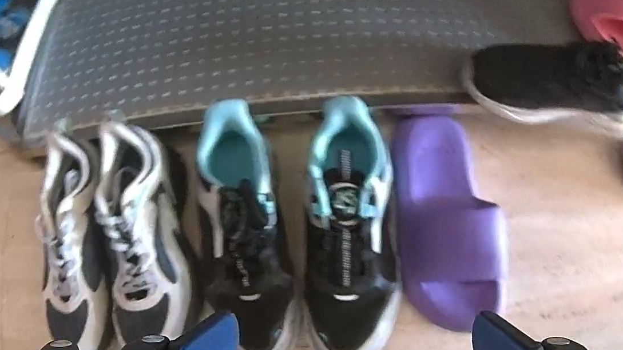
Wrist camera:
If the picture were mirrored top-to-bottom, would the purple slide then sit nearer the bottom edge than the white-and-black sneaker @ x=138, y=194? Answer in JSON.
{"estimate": "no"}
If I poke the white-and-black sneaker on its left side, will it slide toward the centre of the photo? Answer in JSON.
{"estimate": "yes"}
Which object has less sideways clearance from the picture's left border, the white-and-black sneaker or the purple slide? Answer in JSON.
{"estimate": "the white-and-black sneaker"}
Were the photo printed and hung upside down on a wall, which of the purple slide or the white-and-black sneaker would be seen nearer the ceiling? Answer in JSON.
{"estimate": "the purple slide"}
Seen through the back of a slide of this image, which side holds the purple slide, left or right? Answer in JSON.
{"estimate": "left"}
